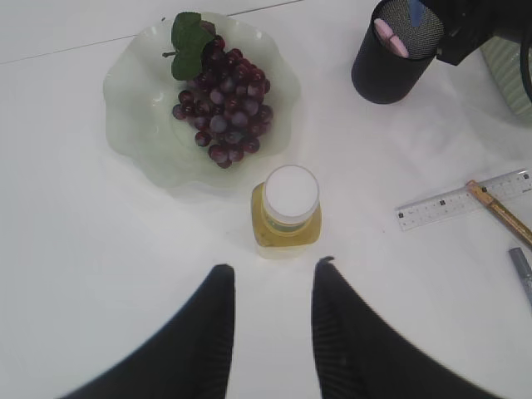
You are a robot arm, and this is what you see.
Aligning the TCP with the pen holder at (385, 76) requires a shift to the right.
The plate at (141, 91) is located 42.9 centimetres from the end effector's fingertips.
To line up with the grape at (202, 137), the gripper must shift left.
Straight-line range from the fingertips to the bottle at (285, 201): 16.0 centimetres.
Moving straight along its axis, the tool tip reaches the level of the pen holder at (385, 76) after 37.4 centimetres.
